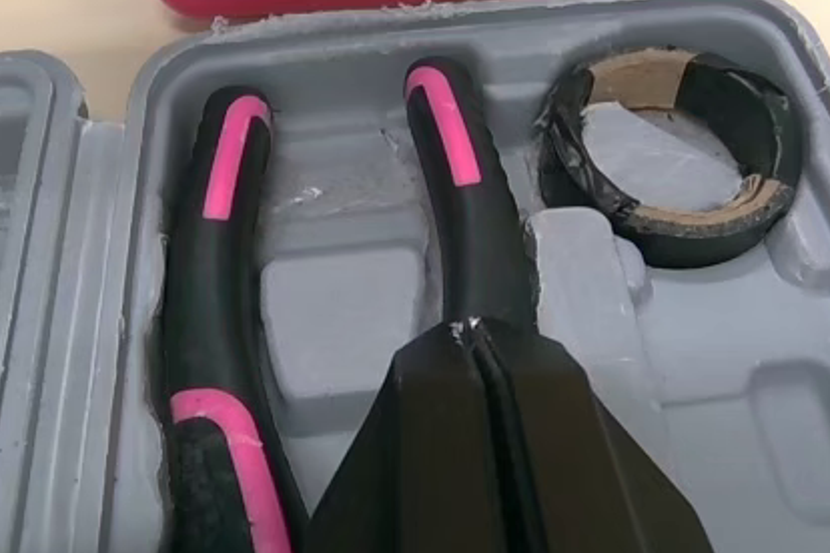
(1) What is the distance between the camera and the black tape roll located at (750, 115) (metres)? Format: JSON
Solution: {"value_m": 0.137}
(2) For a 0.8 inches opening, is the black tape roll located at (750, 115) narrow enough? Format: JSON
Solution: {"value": false}
